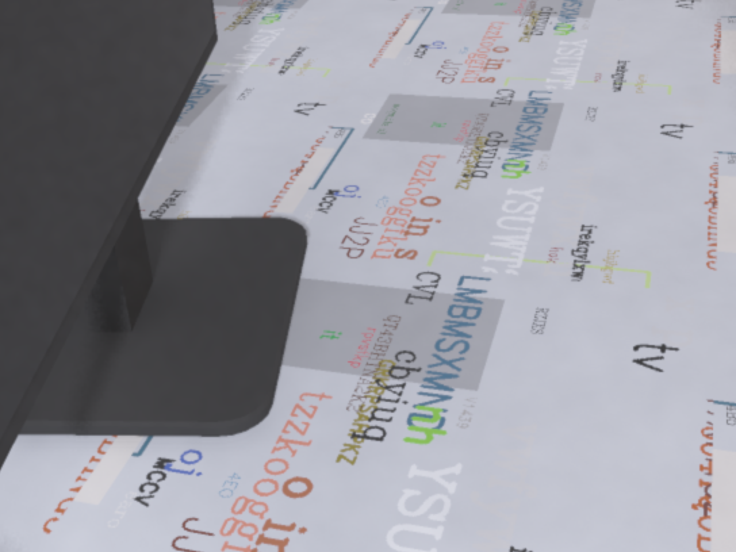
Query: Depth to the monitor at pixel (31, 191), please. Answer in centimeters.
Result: Maybe 45.9 cm.
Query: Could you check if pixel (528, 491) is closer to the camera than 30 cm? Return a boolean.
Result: False
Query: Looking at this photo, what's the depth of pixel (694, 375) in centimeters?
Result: Estimated at 59.3 cm.
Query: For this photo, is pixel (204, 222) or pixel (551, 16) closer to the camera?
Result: The nearer one is pixel (204, 222).
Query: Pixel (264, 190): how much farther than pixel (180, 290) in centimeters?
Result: Around 12.9 cm deeper.
